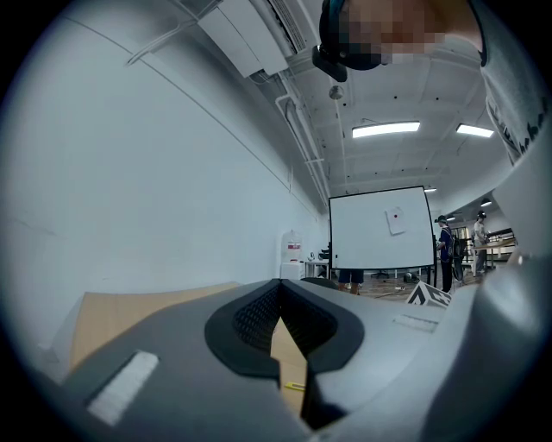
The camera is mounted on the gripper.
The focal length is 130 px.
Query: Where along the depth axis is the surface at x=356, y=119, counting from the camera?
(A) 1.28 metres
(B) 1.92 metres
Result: (B)
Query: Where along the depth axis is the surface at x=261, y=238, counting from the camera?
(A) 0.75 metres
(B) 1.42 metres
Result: (B)
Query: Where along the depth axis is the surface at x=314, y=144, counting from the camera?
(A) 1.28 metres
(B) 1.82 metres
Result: (B)
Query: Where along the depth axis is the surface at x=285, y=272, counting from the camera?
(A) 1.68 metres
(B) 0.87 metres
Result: (A)
